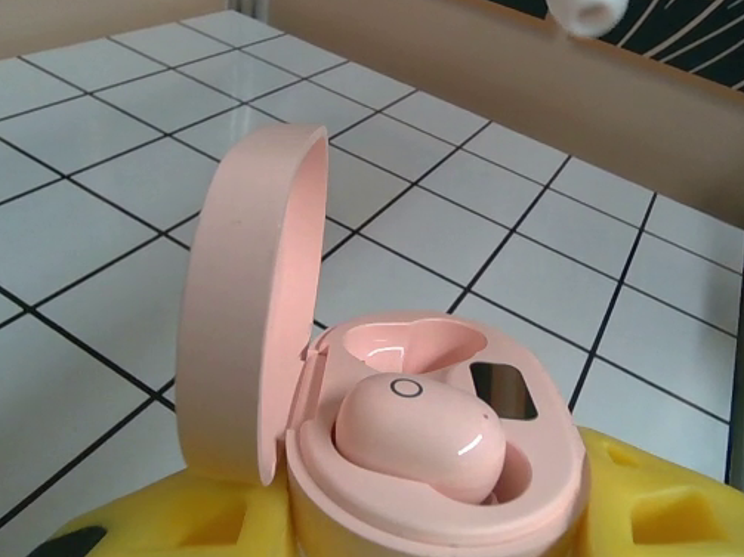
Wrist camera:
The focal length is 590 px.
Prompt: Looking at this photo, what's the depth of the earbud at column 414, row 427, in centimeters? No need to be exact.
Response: 7 cm

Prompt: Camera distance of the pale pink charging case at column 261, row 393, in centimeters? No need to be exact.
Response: 6 cm

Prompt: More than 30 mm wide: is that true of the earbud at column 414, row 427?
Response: No

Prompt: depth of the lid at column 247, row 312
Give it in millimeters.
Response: 54 mm

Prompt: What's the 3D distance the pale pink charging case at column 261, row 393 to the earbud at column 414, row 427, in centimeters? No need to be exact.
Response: 2 cm

